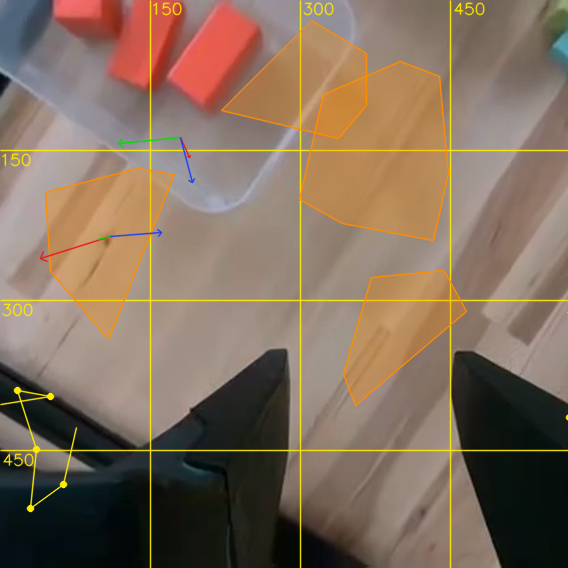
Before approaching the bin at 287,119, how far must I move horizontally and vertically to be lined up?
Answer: The move is 1.8 inches left and 1.8 inches up.
